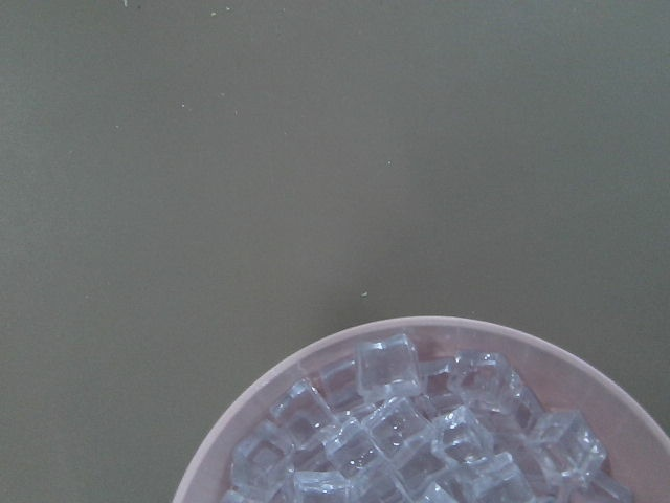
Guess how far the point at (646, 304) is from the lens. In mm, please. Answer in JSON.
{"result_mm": 270}
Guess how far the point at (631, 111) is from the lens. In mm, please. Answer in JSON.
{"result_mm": 288}
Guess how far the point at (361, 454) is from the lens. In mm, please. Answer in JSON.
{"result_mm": 214}
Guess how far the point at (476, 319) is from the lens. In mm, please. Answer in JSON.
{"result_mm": 274}
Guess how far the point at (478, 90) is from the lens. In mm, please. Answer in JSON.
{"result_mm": 294}
